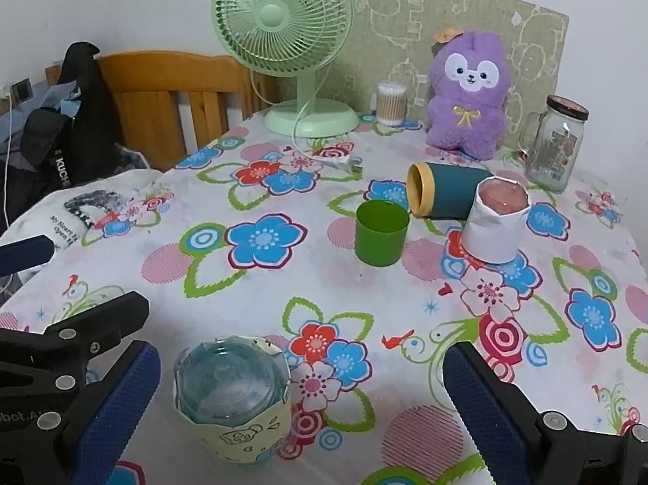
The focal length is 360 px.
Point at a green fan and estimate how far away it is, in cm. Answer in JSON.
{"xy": [281, 3], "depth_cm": 41.3}
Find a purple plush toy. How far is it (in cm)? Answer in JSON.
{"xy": [469, 73], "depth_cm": 47.8}
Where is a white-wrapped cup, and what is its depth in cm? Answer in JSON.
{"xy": [494, 227], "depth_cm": 31.5}
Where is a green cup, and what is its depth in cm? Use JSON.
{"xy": [391, 217], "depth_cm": 35.0}
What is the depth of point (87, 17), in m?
0.806
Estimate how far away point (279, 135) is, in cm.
59.5
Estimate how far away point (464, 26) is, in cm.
49.3
